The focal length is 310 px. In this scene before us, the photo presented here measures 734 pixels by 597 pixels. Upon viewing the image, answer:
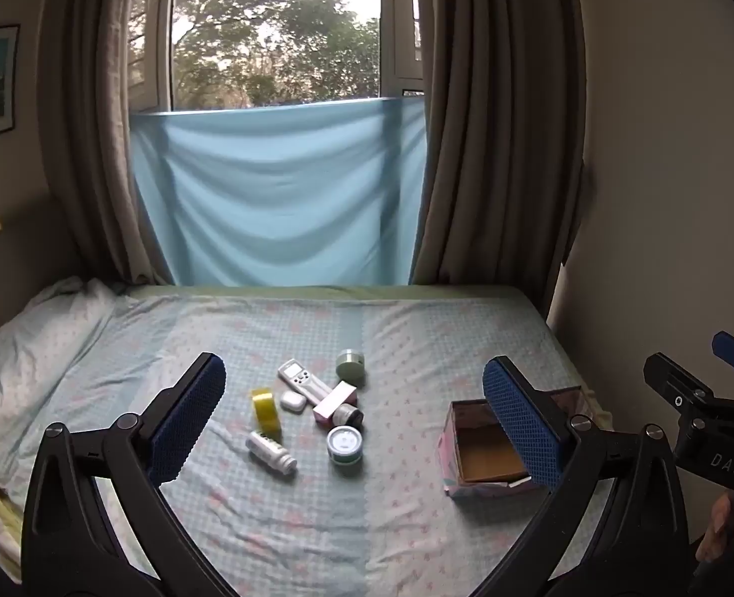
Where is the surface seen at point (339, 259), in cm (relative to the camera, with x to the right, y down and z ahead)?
(-11.2, -15.8, 125.6)

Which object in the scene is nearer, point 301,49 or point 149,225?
point 301,49

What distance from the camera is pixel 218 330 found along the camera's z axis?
2.808 feet

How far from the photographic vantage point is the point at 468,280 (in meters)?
1.112

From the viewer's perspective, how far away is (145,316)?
0.872m

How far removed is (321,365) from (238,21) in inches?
49.14

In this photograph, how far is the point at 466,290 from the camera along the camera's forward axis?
1036mm

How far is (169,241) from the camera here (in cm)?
117.2

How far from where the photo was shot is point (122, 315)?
0.852 metres

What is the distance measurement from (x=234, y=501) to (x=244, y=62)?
1.327 m

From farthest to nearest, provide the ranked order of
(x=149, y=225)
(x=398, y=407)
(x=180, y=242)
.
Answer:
(x=180, y=242) > (x=149, y=225) > (x=398, y=407)

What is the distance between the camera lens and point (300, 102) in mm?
931

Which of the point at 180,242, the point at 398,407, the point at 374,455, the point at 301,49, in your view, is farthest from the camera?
the point at 180,242

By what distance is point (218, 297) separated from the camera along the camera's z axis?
0.967 m

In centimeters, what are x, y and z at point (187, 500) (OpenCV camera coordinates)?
(-34.3, 41.0, 43.5)

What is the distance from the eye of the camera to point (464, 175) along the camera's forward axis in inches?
34.12

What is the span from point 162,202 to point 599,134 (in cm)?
167.6

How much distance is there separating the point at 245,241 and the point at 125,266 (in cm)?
54.3

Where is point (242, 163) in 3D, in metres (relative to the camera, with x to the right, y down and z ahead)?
(-0.469, -0.501, 1.011)

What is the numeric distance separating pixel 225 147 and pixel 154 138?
34.2 cm

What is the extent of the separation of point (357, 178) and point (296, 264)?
43.9cm

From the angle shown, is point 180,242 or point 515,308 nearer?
point 515,308

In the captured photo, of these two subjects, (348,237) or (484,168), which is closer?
(484,168)
